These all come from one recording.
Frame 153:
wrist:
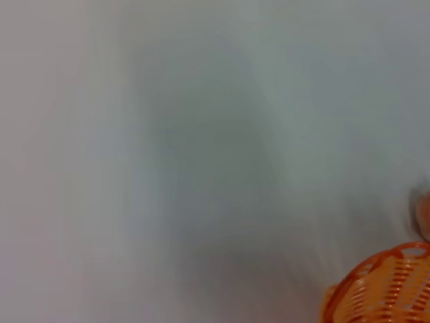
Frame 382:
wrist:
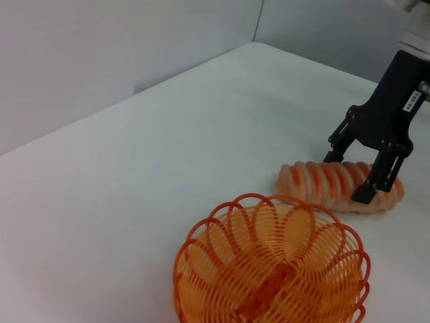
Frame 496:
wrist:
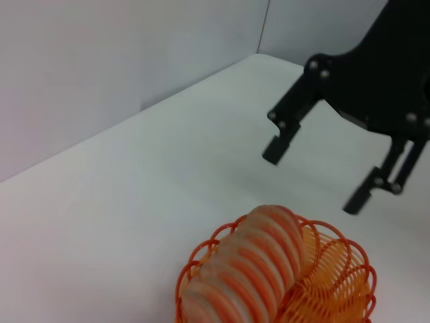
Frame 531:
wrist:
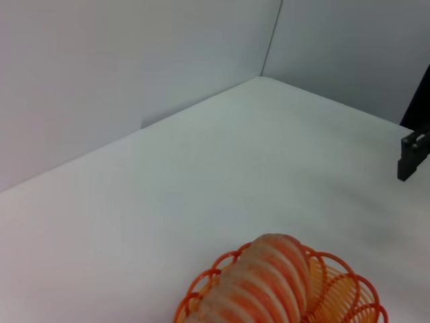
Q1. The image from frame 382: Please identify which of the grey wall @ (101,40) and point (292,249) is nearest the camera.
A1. point (292,249)

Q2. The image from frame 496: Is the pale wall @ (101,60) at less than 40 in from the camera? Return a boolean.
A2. True

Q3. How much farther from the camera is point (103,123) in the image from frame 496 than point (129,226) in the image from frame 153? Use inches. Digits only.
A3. 11.4

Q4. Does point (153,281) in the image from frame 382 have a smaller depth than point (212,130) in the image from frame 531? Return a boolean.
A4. True

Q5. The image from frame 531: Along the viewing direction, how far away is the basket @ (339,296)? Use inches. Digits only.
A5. 13.6

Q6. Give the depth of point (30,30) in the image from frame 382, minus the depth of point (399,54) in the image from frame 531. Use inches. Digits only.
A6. -15.1

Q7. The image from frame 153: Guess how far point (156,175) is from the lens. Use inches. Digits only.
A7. 10.9

